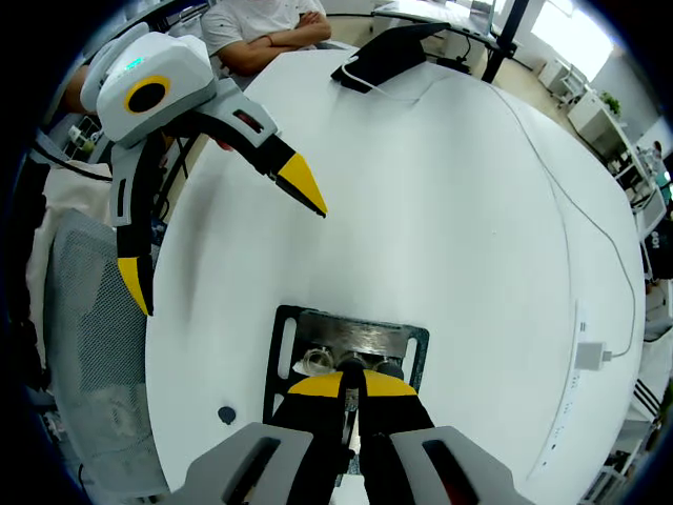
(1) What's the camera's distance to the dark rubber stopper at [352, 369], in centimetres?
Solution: 11.5 centimetres.
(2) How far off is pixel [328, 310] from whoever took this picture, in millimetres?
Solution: 193 millimetres.
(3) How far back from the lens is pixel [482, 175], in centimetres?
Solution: 22.5 centimetres.
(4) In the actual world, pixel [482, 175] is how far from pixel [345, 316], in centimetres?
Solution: 23.4 centimetres.
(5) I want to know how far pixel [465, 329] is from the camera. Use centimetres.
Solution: 18.8 centimetres.
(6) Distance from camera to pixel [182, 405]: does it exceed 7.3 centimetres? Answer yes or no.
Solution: Yes.
